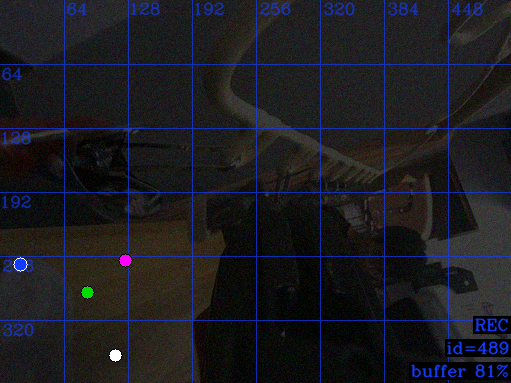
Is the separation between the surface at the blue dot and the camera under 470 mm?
yes
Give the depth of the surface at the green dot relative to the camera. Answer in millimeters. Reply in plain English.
That's 299 mm.
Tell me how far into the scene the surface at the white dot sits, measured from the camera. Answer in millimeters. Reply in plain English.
The surface at the white dot sits about 293 mm away.
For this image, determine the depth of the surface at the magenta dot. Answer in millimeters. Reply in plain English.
361 mm from the camera.
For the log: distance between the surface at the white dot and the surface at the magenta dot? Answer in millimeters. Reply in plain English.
The distance is about 102 mm.
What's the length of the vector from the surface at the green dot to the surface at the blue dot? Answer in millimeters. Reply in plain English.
Roughly 70 mm in a straight line.
